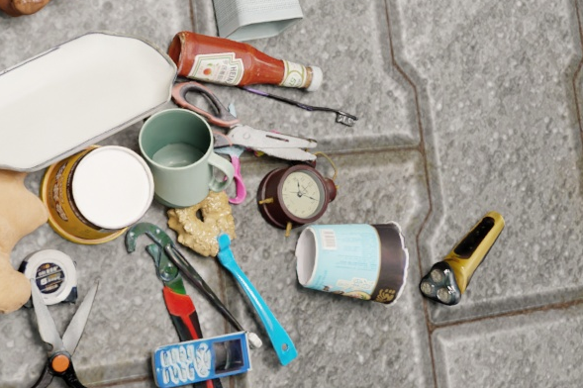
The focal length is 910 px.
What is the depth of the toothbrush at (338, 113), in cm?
121.6
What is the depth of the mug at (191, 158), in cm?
106.3
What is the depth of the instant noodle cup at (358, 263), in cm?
116.9
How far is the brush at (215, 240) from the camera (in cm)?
112.4
